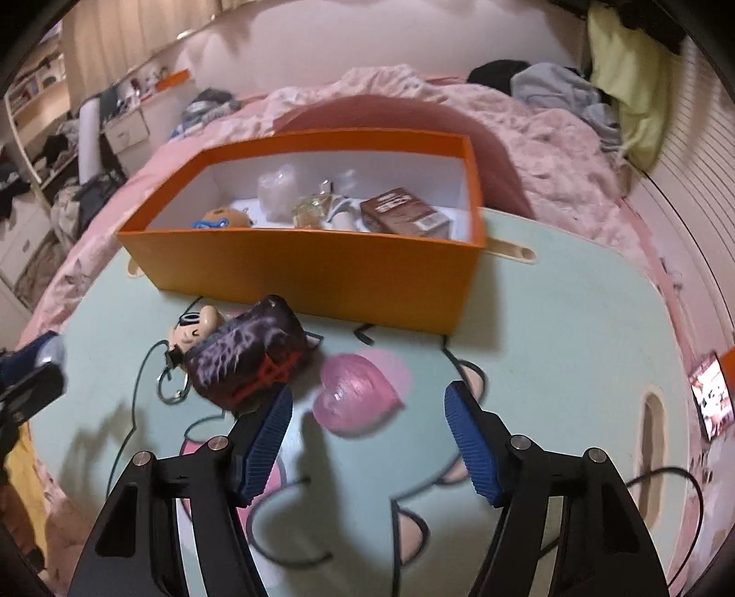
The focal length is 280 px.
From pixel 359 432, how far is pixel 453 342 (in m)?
0.07

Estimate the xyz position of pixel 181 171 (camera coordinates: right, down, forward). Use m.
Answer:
(-0.166, -0.127, 0.189)

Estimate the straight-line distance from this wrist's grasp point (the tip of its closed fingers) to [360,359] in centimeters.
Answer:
1.7

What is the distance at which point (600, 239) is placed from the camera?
32.1 cm

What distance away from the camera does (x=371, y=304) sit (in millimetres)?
142

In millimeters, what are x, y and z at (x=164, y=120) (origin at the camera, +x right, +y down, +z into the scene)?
(-989, -936, 864)

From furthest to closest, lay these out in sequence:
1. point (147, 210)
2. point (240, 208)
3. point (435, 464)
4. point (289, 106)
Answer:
1. point (289, 106)
2. point (240, 208)
3. point (147, 210)
4. point (435, 464)

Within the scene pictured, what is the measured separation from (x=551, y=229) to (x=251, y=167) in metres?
0.27

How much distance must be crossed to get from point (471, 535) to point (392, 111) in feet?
1.07

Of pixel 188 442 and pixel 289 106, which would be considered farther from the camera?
pixel 289 106

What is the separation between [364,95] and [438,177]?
164 millimetres

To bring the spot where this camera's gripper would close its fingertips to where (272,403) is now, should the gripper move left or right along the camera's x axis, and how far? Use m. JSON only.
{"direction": "left", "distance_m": 0.035}

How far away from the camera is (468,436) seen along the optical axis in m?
0.08

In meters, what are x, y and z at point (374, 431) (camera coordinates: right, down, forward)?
(0.004, 0.056, 0.126)

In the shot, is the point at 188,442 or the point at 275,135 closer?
the point at 188,442

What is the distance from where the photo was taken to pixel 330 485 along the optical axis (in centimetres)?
11.1

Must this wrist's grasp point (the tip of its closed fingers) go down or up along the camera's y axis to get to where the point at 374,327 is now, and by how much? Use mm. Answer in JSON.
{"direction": "up", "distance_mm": 28}

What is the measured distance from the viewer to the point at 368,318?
0.505ft

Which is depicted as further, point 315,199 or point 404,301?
point 315,199

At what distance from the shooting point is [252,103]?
0.99 metres

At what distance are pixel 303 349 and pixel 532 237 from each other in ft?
0.64

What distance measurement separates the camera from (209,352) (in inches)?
4.39

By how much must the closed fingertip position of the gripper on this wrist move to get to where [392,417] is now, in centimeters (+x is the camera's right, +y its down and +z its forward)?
(1.1, 1.4, 0.0)

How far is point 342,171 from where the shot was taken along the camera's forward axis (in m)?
0.21

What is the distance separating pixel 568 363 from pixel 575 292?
0.06 meters

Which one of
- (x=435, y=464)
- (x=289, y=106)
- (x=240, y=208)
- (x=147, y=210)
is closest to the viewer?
(x=435, y=464)

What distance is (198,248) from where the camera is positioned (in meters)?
0.13
